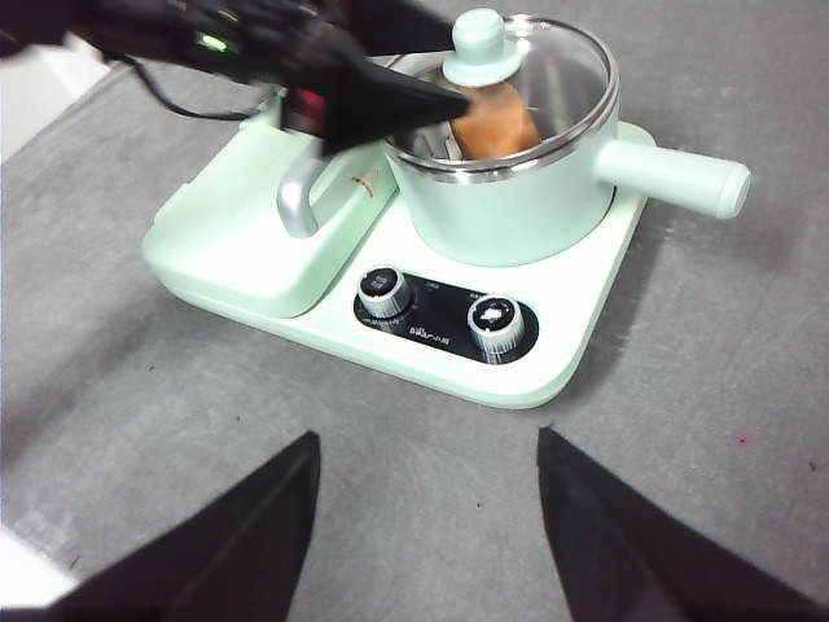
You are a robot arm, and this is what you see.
Suppose the image were accidentally flipped horizontally. Would the lid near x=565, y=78 then show up to the left or right of the side handle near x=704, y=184?
=> right
If the side handle and the knob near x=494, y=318 swapped places, on which side of the side handle would the knob then be in the image, right or left?
=> right
With y measured upward from the image's bottom edge, is the y of the side handle greater than the y of the lid?
=> no
Within the frame, could more equal-width items be lined up side by side to the right of the lid than to its left?
=> no
